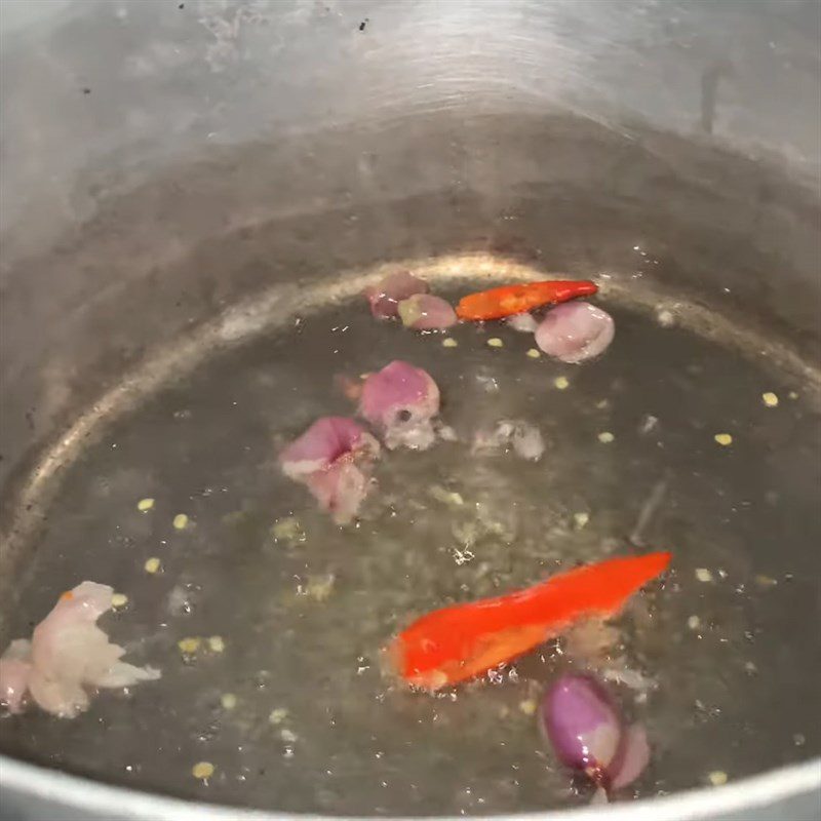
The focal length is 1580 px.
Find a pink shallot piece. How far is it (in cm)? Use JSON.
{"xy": [333, 464], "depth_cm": 40.6}
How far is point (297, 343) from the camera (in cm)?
44.3
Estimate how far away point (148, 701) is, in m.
0.376
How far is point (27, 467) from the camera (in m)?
0.418
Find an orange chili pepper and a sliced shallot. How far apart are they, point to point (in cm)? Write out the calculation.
Orange chili pepper: pixel (515, 621), depth: about 37.4 cm
Sliced shallot: pixel (592, 732), depth: about 35.5 cm
Offset across the image: about 2.7 cm
Depth offset = 37.4 - 35.5 = 1.9 cm
Distance = sqrt(offset across the image^2 + depth offset^2) = sqrt(2.7^2 + 1.9^2) = 3.3 cm
